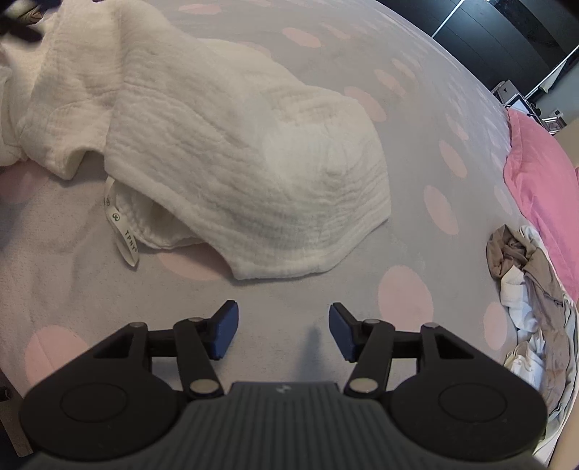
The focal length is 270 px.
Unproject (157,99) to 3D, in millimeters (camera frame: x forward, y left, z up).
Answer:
(135, 78, 87)

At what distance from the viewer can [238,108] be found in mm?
149

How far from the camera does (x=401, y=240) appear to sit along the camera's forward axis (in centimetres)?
26.1

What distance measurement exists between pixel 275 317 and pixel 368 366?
0.420 feet

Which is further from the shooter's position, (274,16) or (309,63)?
(274,16)

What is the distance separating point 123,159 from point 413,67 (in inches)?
27.80

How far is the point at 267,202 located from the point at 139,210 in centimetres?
8.5

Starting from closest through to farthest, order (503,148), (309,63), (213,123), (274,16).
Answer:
(213,123)
(309,63)
(274,16)
(503,148)

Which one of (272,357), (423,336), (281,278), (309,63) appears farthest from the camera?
(309,63)

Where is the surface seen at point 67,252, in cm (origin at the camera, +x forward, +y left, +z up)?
(15.0, 16.0, -0.6)

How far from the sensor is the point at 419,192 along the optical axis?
304 millimetres

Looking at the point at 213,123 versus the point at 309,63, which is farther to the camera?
the point at 309,63

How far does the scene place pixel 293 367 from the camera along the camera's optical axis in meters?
0.179

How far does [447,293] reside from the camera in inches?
10.20

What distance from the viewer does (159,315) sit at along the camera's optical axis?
16.2 centimetres

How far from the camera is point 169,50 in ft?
0.438

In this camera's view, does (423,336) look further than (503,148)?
No

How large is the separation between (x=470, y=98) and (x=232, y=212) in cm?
94.2

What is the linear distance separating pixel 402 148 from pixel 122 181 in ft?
1.091

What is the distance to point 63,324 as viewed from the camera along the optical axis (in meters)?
0.133

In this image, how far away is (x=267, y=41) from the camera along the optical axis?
1.086ft

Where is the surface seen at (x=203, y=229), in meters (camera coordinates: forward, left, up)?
(0.162, 0.051, 0.009)

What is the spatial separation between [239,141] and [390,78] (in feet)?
1.450
